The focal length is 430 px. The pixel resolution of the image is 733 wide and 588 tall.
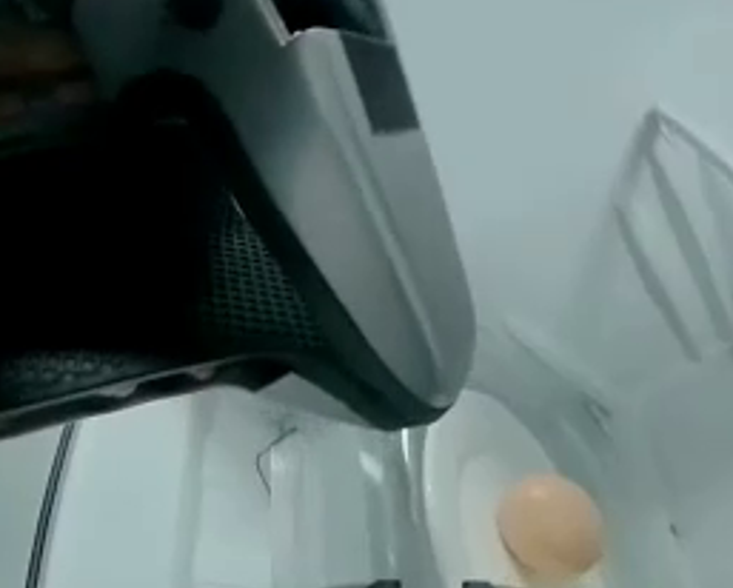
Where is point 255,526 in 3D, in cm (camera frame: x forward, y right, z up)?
(24.9, -7.5, -14.5)

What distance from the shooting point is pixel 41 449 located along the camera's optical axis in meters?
0.235

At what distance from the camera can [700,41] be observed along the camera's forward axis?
0.169 m

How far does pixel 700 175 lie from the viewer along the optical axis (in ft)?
0.701

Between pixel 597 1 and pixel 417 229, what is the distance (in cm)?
16.4

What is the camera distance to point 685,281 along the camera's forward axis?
269mm

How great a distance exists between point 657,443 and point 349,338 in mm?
391

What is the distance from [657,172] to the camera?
8.54 inches

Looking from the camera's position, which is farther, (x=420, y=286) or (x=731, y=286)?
(x=731, y=286)

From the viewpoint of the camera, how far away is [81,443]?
0.234 m

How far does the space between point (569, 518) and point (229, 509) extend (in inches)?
8.06

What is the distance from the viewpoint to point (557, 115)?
202 millimetres

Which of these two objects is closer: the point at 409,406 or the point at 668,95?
the point at 409,406

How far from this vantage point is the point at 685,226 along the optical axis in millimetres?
238

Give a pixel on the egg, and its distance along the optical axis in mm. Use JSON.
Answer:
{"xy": [549, 523], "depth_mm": 141}

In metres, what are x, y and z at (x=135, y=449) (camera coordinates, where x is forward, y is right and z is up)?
(0.239, -0.142, -0.088)

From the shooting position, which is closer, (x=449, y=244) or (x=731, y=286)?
(x=449, y=244)
